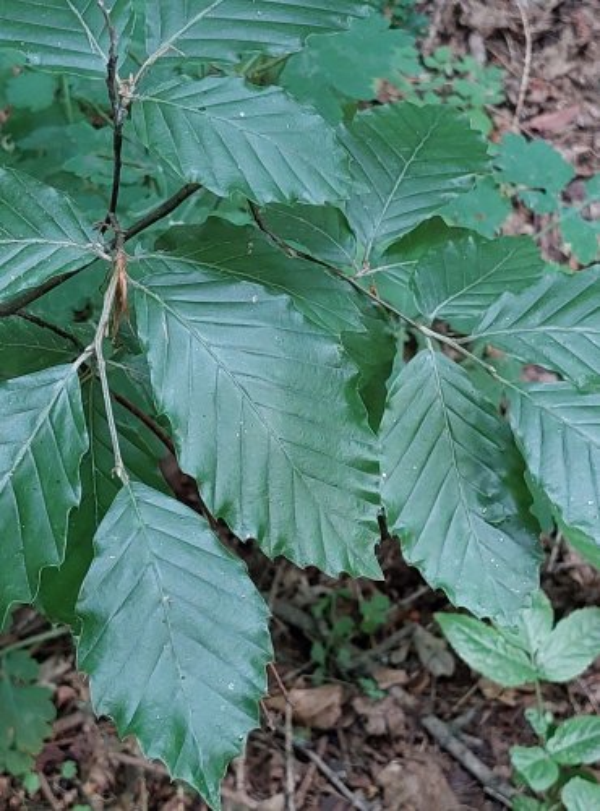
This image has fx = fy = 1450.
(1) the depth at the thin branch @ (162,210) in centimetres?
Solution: 43.1cm
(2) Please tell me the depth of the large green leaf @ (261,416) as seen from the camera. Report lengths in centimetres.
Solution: 39.9cm
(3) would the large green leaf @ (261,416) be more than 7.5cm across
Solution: No
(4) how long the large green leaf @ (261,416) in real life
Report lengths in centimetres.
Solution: 10.5cm
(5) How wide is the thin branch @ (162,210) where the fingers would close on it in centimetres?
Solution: 0.4cm
